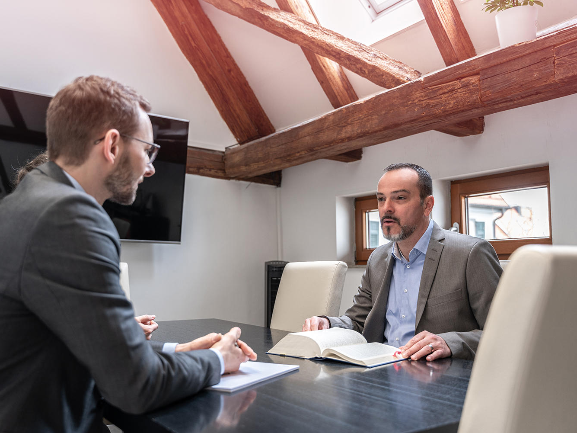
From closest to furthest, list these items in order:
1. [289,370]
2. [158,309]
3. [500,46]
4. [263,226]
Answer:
1. [289,370]
2. [500,46]
3. [158,309]
4. [263,226]

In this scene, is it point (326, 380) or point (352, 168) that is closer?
point (326, 380)

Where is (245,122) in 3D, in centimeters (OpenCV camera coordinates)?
(-42, -91, 489)

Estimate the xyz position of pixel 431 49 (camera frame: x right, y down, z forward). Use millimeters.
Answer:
(1003, -1163, 3556)

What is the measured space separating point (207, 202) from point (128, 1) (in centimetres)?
187

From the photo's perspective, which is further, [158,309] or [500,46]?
[158,309]

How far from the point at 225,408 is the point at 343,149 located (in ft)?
9.54

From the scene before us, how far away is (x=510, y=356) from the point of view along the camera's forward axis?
2.43 feet

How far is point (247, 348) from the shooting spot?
1.24 m

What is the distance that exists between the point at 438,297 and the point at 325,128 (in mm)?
2092

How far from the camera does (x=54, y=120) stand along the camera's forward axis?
1.04 metres

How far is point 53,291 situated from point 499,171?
3289mm

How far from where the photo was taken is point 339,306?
234 cm

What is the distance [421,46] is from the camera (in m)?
3.60

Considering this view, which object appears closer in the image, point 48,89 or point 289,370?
point 289,370

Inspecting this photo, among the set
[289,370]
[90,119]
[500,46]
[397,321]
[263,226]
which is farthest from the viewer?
[263,226]

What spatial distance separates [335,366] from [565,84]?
1.81 m

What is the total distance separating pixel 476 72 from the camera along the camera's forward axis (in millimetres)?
2702

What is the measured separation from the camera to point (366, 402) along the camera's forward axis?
3.19 ft

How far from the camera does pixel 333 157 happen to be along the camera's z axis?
4.40 metres

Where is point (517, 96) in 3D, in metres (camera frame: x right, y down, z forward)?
(1.13, -0.60, 2.52)

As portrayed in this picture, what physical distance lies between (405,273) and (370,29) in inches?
99.1

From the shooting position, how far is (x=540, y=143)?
322 cm
